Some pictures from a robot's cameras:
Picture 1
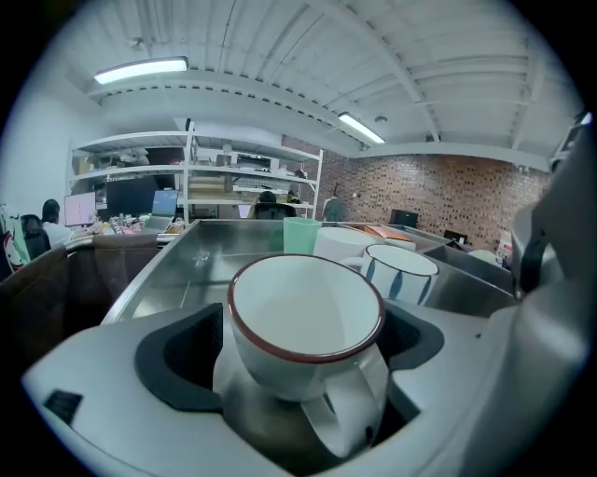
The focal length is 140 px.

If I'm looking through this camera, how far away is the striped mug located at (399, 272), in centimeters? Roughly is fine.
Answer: Approximately 10cm.
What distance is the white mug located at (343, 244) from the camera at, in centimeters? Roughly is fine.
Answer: Approximately 16cm.
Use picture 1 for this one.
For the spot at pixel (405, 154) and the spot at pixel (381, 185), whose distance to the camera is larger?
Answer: The spot at pixel (381, 185).
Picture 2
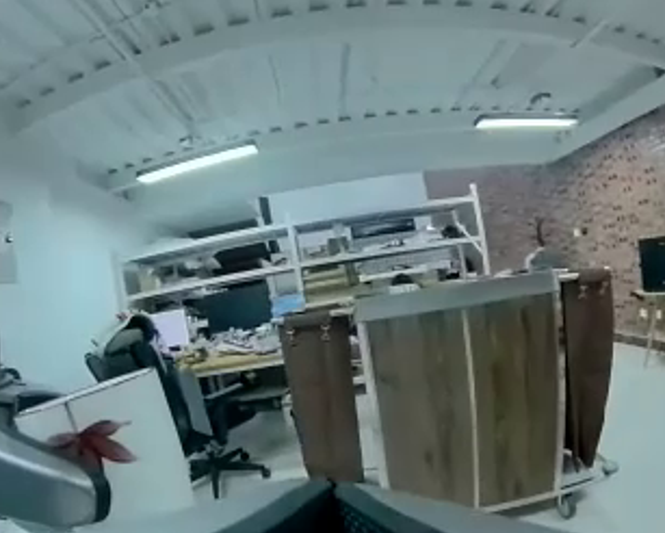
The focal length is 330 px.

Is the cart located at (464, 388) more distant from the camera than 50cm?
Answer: Yes.
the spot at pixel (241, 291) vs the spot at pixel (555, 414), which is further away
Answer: The spot at pixel (241, 291).
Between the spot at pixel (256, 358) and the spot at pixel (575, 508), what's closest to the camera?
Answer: The spot at pixel (575, 508).
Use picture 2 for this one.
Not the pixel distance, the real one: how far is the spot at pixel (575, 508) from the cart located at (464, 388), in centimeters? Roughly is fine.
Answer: Approximately 86cm.
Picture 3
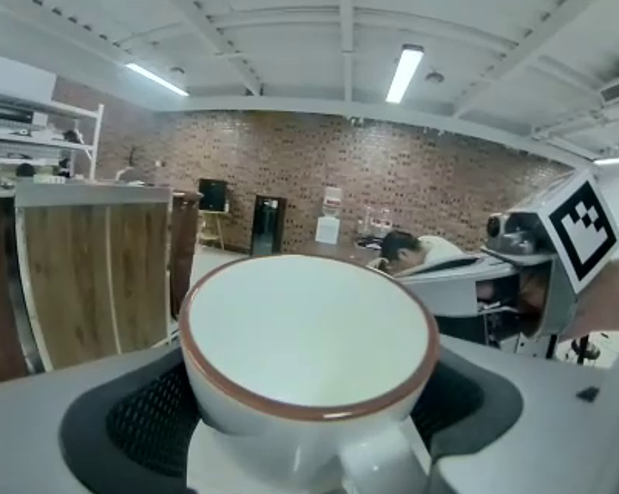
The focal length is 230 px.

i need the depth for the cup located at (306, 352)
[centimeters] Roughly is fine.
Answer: Approximately 8cm.
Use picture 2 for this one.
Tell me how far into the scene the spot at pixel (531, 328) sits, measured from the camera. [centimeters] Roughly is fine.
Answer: Approximately 104cm.
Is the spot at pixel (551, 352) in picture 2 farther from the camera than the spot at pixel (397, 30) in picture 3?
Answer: No.
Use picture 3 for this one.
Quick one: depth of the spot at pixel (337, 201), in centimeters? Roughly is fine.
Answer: Approximately 331cm.
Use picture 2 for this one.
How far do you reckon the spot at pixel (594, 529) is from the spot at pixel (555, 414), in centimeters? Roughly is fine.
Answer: Approximately 59cm.
